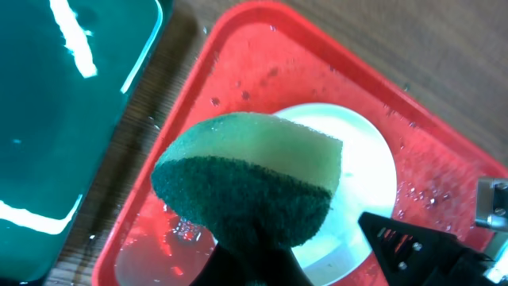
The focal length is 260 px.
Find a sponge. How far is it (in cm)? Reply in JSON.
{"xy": [246, 175], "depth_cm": 6.8}
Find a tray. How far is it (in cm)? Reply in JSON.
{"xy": [272, 67], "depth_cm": 22.4}
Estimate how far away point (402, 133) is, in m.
0.273
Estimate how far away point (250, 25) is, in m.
0.213
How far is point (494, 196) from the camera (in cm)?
19.2
